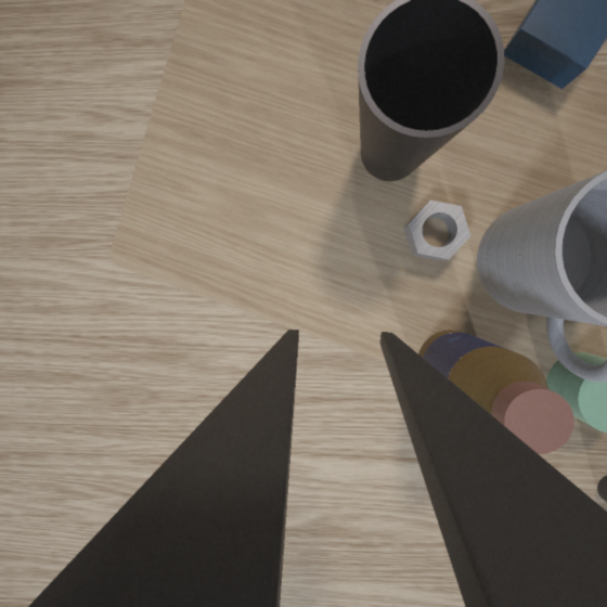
Prompt: What is the distance between the camera and the nut seen at (x=452, y=223)?
A: 20.8 inches
B: 10.5 inches
Response: B: 10.5 inches

Prompt: Give me the depth of the cylinder seen at (x=581, y=391).
A: 17.0 inches
B: 5.4 inches
C: 9.6 inches
D: 3.0 inches
Response: C: 9.6 inches

Prompt: ok so the bottle seen at (x=503, y=387) and the cup seen at (x=424, y=80), which one is further away from the camera in this shot
A: the bottle
B: the cup
Response: B: the cup

Prompt: What is the distance between the camera and the mug seen at (x=537, y=266)?
A: 7.8 inches
B: 16.7 inches
Response: A: 7.8 inches

